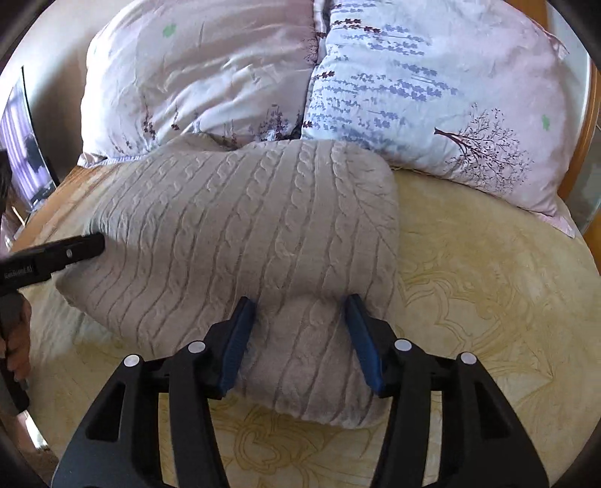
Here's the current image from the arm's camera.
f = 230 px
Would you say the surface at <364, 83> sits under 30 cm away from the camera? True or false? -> true
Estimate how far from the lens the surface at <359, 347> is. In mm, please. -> about 86 mm
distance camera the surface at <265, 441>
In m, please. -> about 0.086 m
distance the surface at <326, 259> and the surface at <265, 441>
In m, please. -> about 0.104 m
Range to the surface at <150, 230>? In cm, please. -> about 12.3 cm
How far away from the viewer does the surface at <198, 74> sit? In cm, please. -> about 22.8 cm
